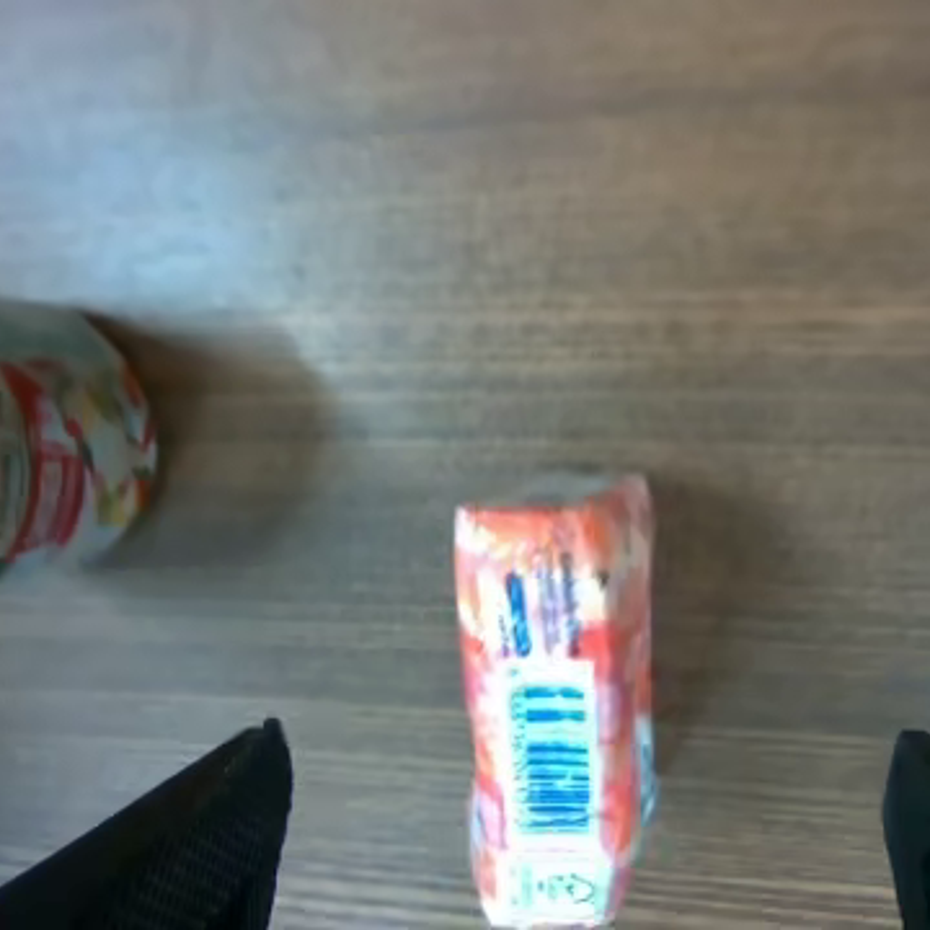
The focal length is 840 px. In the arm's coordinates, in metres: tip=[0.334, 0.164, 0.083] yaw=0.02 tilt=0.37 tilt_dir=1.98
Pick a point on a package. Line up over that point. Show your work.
Package: pixel (556, 541)
Spot straight below the gripper: (624, 654)
Offset right in the image ≈ -0.011 m
Offset up in the image ≈ 0.018 m
Image right, in the arm's axes = (cos(yaw), sin(yaw)) = (cos(0.02), sin(0.02)) = (1.000, 0.020)
Image up, in the arm's axes = (-sin(yaw), cos(yaw)) = (-0.020, 1.000)
Move = offset right × image right + offset up × image up = -0.011 × (1.000, 0.020) + 0.018 × (-0.020, 1.000) = (-0.011, 0.018) m
New position = tip + move = (0.334, 0.164) + (-0.011, 0.018) = (0.323, 0.182) m
Distance to move = √((-0.011)² + 0.018²) = 0.021 m
Already lined up (within 0.02 m)? 0.021 ≥ 0.02, so no
